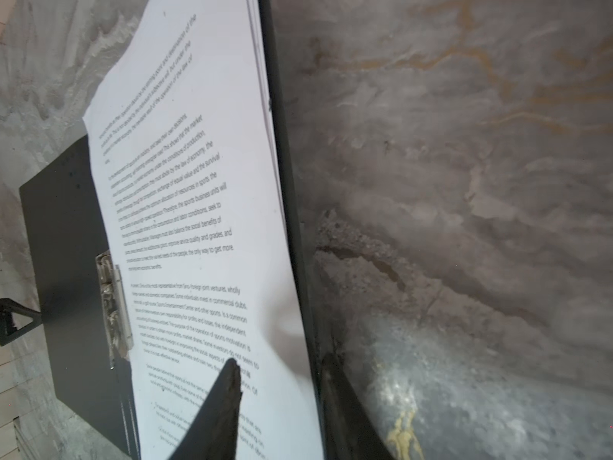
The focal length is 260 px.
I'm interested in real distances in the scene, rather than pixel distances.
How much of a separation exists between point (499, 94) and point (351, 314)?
9.3 centimetres

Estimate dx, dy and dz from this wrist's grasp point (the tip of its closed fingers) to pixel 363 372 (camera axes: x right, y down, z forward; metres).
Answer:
(0.039, 0.012, 0.028)

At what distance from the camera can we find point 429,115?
9.9 cm

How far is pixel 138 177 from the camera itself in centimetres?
15.5

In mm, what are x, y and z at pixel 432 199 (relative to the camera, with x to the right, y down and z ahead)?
(46, -11, 102)

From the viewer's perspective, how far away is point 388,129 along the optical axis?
10.5cm

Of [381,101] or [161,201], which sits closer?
[381,101]

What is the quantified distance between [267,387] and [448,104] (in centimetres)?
12.9

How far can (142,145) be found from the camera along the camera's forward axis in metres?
0.147

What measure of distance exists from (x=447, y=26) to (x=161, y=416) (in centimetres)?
27.0

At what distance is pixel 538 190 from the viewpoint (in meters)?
0.089

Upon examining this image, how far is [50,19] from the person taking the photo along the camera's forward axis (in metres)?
0.230

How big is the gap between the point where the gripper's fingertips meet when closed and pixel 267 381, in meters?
0.028

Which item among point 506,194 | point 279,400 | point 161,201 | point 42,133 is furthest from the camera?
point 42,133

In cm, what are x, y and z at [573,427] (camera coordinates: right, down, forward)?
(8.2, 5.8, 9.4)

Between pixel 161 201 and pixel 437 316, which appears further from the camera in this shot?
pixel 161 201

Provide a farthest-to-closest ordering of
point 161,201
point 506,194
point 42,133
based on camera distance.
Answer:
1. point 42,133
2. point 161,201
3. point 506,194

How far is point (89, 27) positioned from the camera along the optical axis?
0.646 feet

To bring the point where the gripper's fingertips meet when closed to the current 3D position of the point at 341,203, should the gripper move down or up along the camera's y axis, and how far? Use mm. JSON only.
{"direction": "up", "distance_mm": 60}

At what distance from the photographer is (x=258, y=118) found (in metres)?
0.101

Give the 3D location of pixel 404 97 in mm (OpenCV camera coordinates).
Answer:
(36, -47, 101)

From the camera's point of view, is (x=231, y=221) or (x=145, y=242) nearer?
(x=231, y=221)

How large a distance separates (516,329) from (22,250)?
0.612 m

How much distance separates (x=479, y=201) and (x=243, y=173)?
3.47 inches

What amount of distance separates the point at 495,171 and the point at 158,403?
0.799 ft

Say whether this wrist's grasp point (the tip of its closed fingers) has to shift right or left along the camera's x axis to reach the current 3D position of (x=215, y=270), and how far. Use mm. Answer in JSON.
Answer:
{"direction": "left", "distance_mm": 33}

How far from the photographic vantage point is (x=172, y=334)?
158 millimetres
